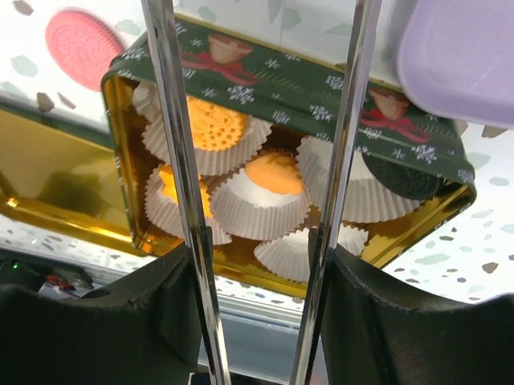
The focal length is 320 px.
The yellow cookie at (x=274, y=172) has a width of thirty-three millimetres.
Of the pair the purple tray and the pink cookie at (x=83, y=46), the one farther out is the pink cookie.
